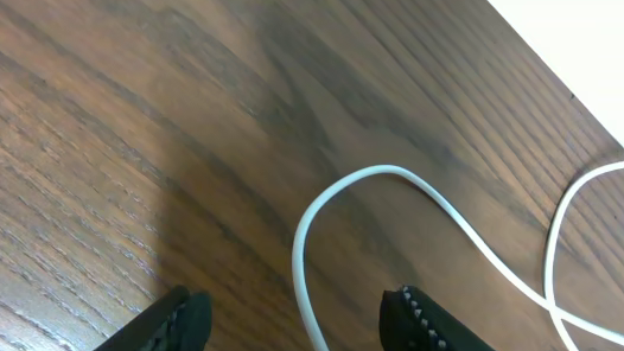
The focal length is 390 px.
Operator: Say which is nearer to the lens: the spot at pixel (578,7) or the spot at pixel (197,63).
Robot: The spot at pixel (197,63)
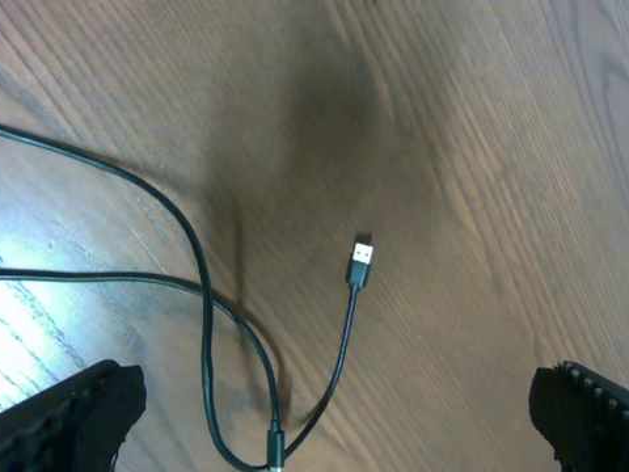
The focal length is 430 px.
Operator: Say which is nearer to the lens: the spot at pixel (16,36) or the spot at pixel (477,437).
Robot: The spot at pixel (16,36)
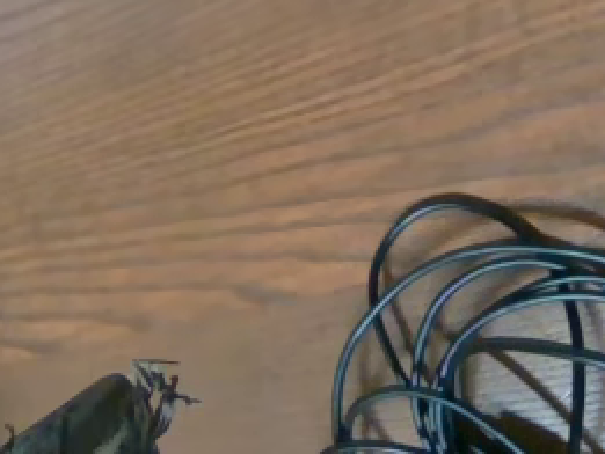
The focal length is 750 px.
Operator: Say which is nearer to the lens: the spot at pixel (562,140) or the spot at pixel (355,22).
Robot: The spot at pixel (562,140)
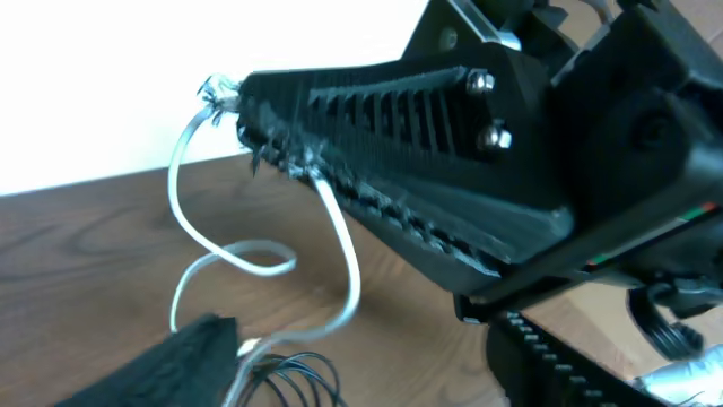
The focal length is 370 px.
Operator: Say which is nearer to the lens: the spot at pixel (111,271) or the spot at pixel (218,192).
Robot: The spot at pixel (111,271)
